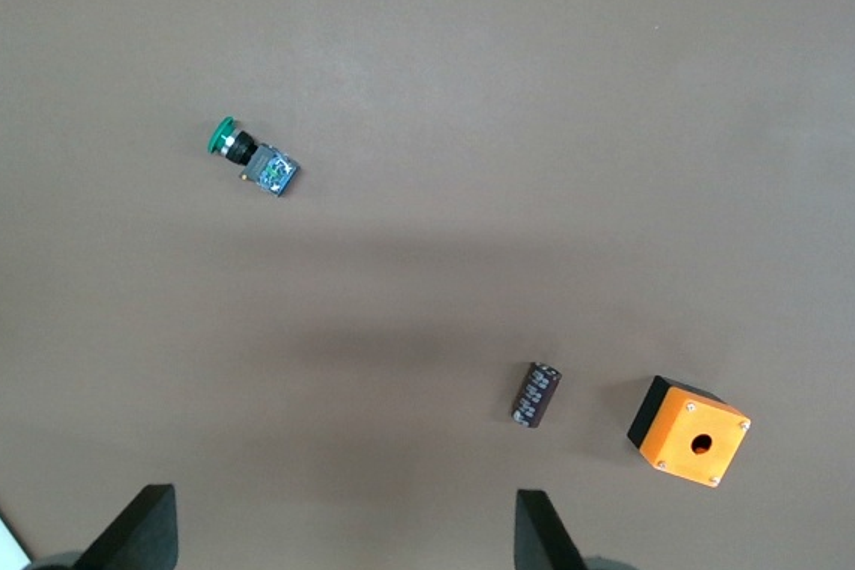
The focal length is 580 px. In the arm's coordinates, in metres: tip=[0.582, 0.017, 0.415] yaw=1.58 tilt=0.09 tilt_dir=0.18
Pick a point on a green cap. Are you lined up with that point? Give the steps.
Green cap: pixel (227, 126)
Going straight down, the gripper lands at: (367, 267)
Gap right in the image ≈ -0.121 m
Gap up in the image ≈ 0.133 m
Image right, in the arm's axes = (cos(yaw), sin(yaw)) = (cos(1.58), sin(1.58)) = (-0.009, 1.000)
Image up, in the arm's axes = (-sin(yaw), cos(yaw)) = (-1.000, -0.009)
Move = gap right × image right + gap up × image up = -0.121 × (-0.009, 1.000) + 0.133 × (-1.000, -0.009) = (-0.132, -0.122) m
New position = tip + move = (0.582, 0.017) + (-0.132, -0.122) = (0.450, -0.105) m
Length of the move = √((-0.132)² + (-0.122)²) = 0.180 m
Lined up (within 0.02 m)? 0.180 ≥ 0.02, so no
